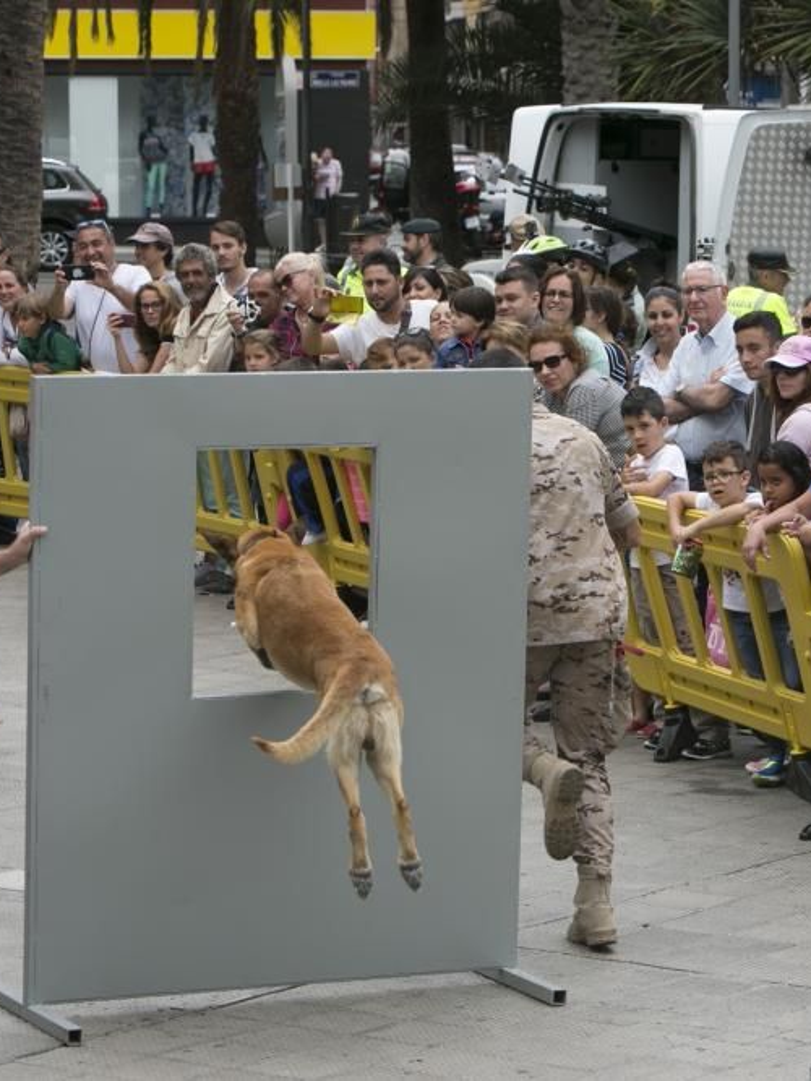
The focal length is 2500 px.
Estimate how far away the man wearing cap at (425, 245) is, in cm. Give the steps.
Opposite edges: (425, 217), (425, 268)
Physical size ≈ 33.2 cm
Size in pixels = 268 - 217 = 51 px
Depth = focal length · physical size / size in pixels = 2500 · 33.2 / 51 = 1627.5 cm
